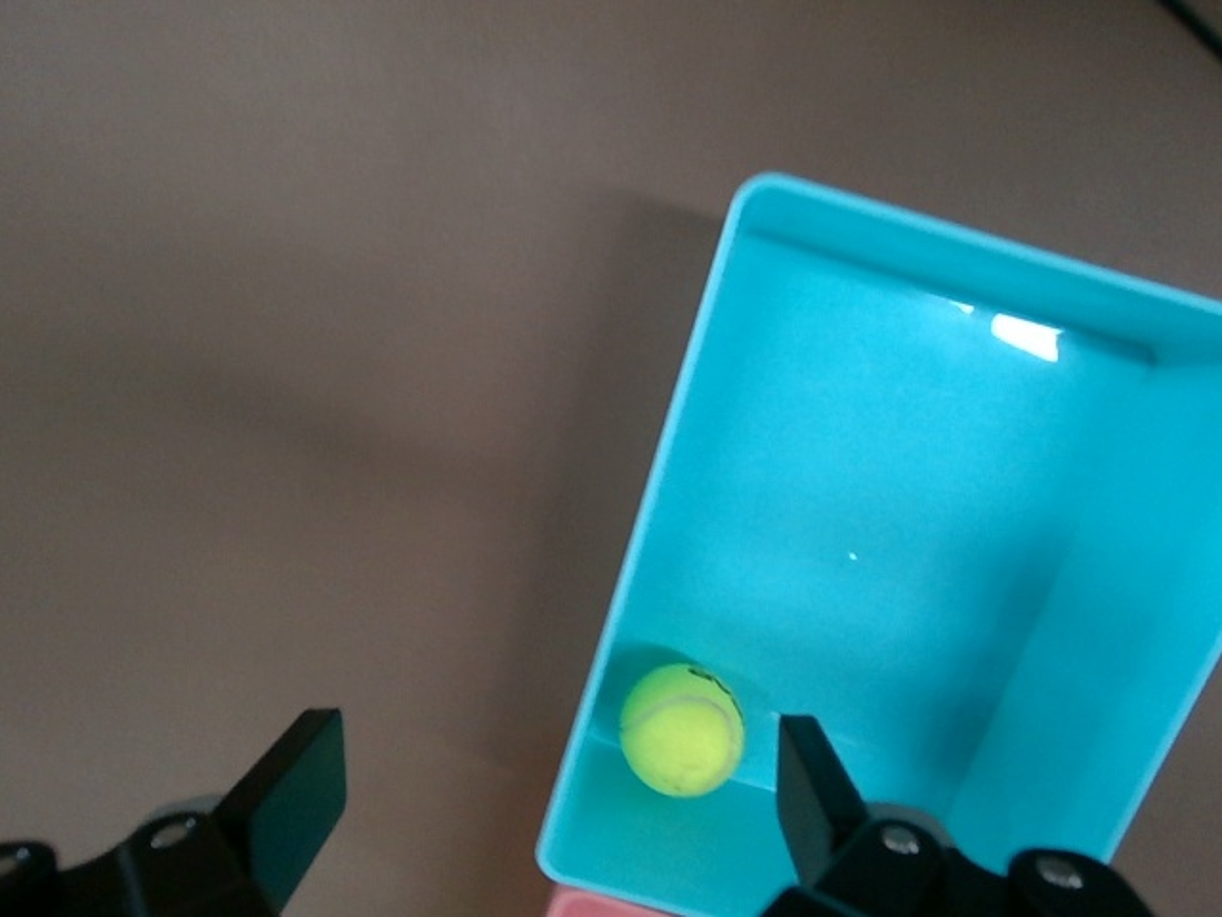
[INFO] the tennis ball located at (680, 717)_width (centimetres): 6.0
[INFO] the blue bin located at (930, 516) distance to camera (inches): 15.2
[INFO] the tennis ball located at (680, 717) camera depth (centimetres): 35.6
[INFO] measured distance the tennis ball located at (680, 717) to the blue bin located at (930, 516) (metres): 0.167
